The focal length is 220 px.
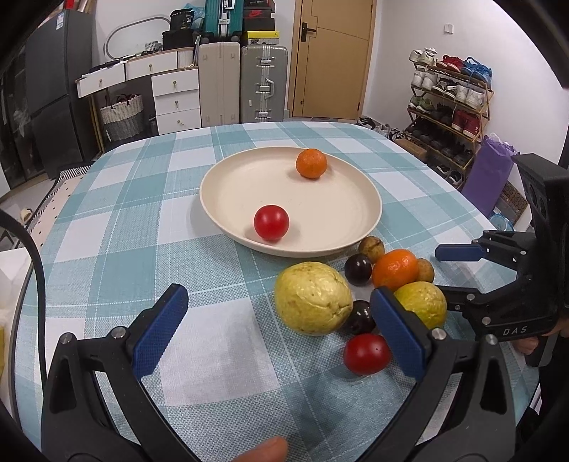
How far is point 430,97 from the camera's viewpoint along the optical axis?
1.392 meters

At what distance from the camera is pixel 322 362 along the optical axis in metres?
0.143

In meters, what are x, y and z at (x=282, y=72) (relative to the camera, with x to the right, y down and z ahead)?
(0.032, -1.203, 1.448)

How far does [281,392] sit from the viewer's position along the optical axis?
124 millimetres

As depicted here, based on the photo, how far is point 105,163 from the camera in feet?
1.212

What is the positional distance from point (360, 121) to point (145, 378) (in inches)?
110.73

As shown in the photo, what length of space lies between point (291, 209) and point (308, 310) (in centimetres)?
16.2

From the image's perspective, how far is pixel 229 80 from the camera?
1.430m

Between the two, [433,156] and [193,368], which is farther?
[433,156]

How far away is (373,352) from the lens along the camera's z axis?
0.122 metres

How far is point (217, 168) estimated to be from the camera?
0.956 ft

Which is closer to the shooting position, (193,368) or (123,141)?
(193,368)

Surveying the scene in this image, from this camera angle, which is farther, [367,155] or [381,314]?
[367,155]

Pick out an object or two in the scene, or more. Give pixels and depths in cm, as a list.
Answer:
- red tomato (368, 354): 12.2 cm

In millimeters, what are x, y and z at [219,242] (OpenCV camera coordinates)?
(-64, 22, 230)

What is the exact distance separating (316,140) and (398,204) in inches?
9.88

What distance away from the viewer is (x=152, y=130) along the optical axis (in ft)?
5.254

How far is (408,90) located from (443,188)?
210.2cm
